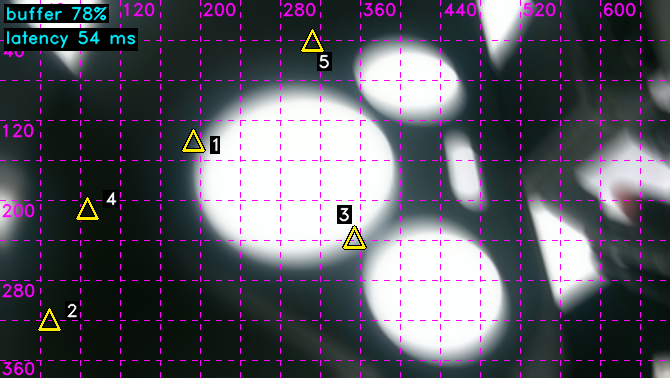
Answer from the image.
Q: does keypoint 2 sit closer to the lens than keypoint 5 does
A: yep
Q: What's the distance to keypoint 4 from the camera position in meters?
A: 0.071
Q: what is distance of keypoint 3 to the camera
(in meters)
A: 0.070
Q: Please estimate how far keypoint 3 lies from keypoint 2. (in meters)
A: 0.043
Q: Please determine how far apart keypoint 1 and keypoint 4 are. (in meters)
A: 0.019
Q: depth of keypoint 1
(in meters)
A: 0.076
